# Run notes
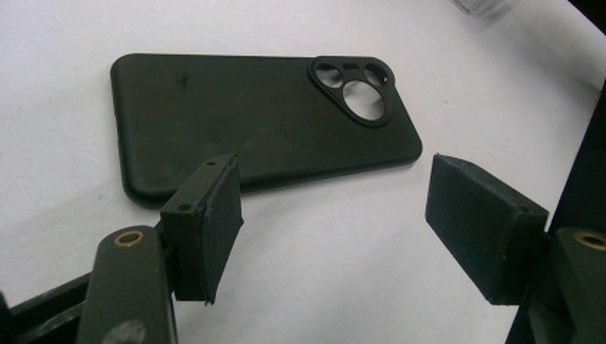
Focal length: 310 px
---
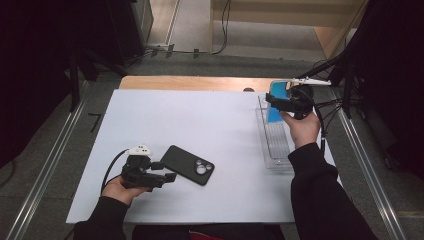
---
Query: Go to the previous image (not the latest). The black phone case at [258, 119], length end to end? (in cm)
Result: 16.1 cm
